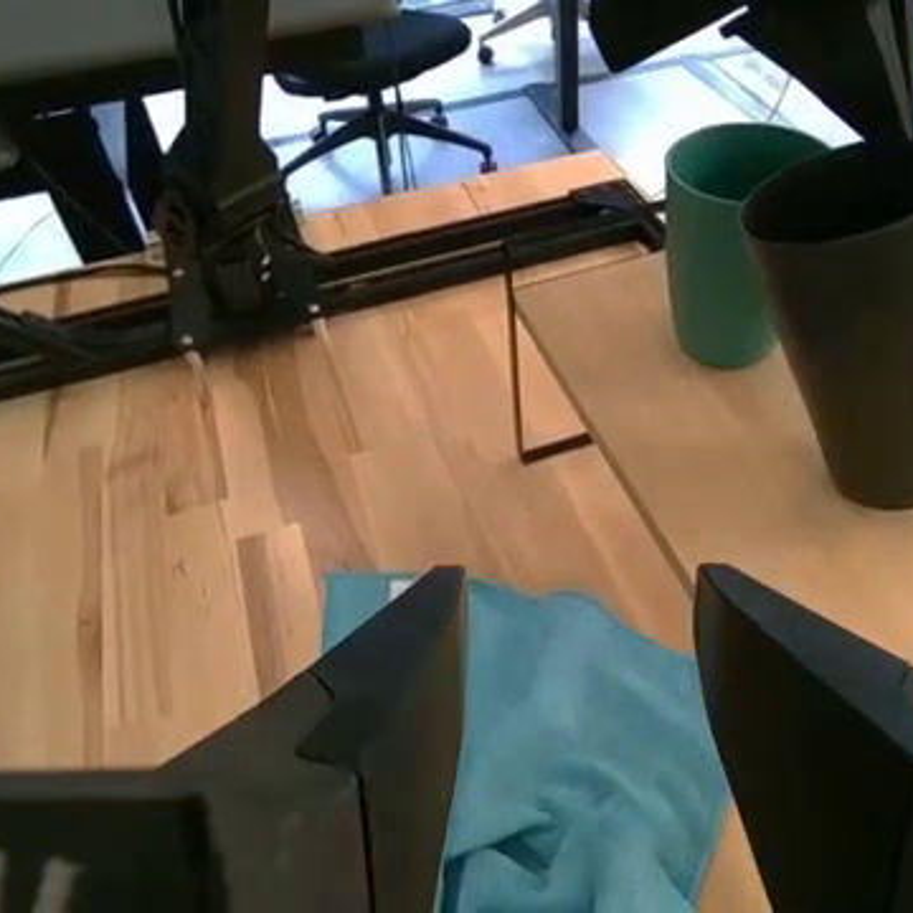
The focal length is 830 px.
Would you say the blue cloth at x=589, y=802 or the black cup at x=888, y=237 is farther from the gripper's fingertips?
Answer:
The blue cloth
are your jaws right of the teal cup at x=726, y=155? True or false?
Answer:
False
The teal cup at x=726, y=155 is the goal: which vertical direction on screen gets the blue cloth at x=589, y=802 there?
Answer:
Up
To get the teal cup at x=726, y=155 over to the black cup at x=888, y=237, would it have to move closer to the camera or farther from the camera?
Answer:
Closer
